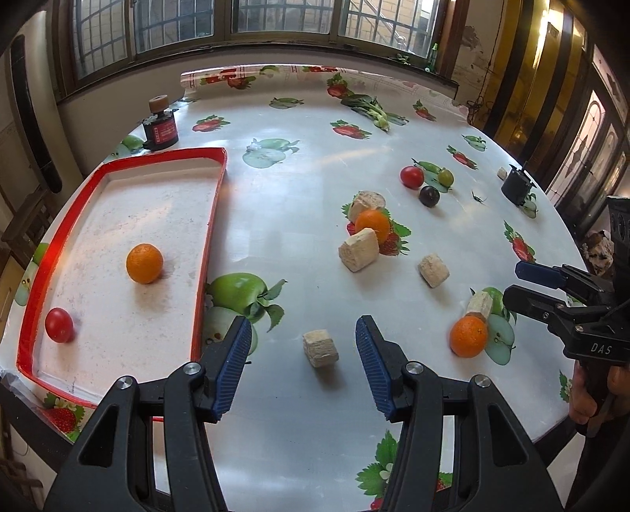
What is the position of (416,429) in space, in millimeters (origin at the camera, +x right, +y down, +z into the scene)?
(31, 46, 48)

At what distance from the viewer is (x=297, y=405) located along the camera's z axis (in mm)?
144

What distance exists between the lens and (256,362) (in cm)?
16.0

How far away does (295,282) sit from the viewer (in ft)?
0.665

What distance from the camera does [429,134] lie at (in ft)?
1.521

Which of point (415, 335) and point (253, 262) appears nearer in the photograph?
point (415, 335)

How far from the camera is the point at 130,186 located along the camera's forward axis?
0.260 meters

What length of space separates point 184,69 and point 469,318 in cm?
160.0

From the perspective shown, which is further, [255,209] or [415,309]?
[255,209]

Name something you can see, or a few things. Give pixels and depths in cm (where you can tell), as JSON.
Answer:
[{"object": "red tray", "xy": [177, 216], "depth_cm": 23.4}, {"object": "dark round fruit", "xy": [428, 196], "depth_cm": 27.5}, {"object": "red tomato", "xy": [59, 324]}, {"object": "tabletop", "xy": [299, 177], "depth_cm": 29.2}, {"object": "small tan block", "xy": [320, 347], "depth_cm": 15.0}]

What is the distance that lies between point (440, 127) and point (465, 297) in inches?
22.13

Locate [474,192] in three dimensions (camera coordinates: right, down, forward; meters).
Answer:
(0.301, -0.116, 0.335)

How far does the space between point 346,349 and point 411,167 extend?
25.4 cm

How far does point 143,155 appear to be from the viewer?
0.257 m

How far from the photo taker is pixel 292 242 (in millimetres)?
229

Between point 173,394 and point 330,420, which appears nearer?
point 173,394

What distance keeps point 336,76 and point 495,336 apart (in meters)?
0.668

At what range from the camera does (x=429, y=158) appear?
379 millimetres
